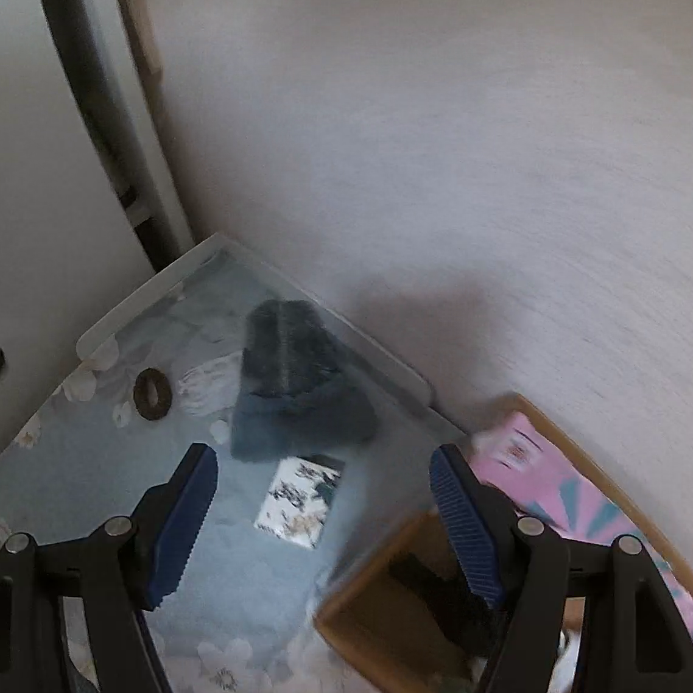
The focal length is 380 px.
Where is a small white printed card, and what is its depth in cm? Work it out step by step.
Location: (300, 500)
Edge pixels: (268, 488), (329, 510)
Span in pixels = √((329 − 268)² + (510 − 488)²) = 65 px
Physical span ≈ 4.7 cm
Depth = focal length × physical span ÷ span in pixels = 380 × 4.7 ÷ 65 = 27.5 cm
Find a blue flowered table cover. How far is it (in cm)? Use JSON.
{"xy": [96, 457], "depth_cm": 27.8}
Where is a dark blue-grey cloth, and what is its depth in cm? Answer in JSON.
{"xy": [297, 390], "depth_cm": 26.7}
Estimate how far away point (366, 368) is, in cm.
29.7
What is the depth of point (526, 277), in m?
0.162
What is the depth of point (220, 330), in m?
0.338
